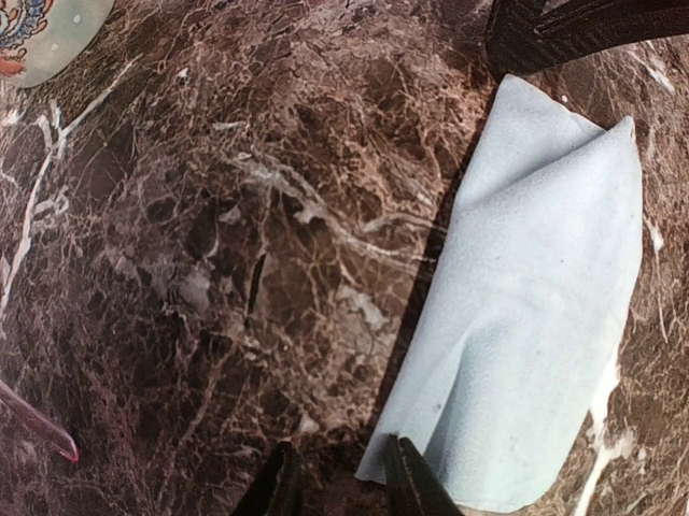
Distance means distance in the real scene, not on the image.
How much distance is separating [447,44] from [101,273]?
142mm

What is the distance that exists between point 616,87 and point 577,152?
1.90 inches

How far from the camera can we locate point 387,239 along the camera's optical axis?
0.103 m

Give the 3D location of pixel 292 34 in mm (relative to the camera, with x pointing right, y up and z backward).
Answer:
(-15, 80, -114)

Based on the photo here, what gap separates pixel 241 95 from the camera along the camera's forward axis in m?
0.112

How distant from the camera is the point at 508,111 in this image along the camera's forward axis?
103mm

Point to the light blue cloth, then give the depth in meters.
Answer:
(538, 312), 0.096 meters

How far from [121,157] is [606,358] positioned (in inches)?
7.01

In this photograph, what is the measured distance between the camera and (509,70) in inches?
3.69

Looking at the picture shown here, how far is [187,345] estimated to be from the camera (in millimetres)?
103

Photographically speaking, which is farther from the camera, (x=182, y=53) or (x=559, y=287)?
(x=182, y=53)

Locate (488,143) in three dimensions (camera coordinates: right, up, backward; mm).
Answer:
(46, 35, -102)

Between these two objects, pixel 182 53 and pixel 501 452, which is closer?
pixel 501 452

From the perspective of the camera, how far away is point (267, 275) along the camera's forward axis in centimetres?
10.4

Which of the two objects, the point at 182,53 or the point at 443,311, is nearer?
the point at 443,311

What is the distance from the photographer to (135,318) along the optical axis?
105 millimetres

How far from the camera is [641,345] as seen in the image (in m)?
0.094

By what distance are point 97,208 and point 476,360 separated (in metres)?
0.132
